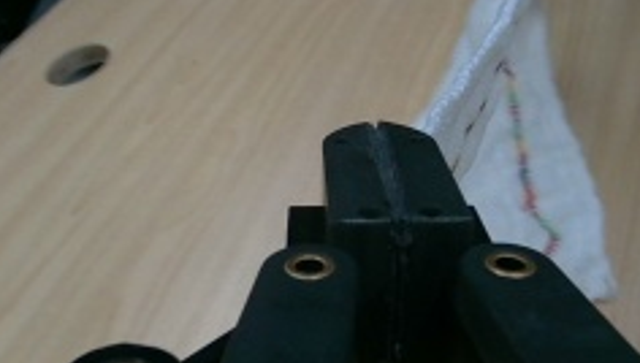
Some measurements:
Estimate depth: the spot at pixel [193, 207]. about 31.9 centimeters
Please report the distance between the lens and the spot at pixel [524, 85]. about 31.3 centimeters
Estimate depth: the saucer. no saucer in view
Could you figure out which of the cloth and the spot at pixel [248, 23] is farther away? the spot at pixel [248, 23]
